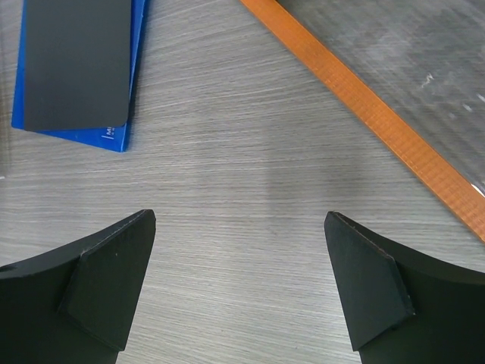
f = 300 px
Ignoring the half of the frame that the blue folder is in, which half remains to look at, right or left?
Right
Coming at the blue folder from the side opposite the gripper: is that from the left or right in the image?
Left
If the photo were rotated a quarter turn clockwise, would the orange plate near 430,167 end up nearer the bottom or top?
Bottom
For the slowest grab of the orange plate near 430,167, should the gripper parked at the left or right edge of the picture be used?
Left
